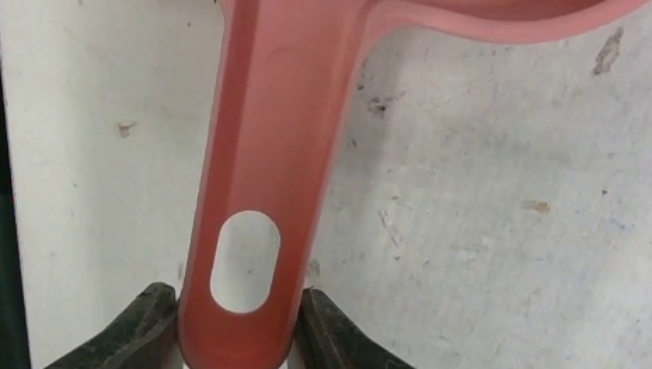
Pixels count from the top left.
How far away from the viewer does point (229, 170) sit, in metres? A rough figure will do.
Estimated at 0.13 metres.
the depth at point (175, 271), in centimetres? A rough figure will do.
Around 19 centimetres.
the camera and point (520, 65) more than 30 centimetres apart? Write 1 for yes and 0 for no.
0
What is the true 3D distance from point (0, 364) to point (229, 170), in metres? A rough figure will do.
Somewhere around 0.16 metres.
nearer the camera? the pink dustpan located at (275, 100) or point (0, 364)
That would be the pink dustpan located at (275, 100).
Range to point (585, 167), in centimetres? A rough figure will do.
Looks like 17 centimetres.
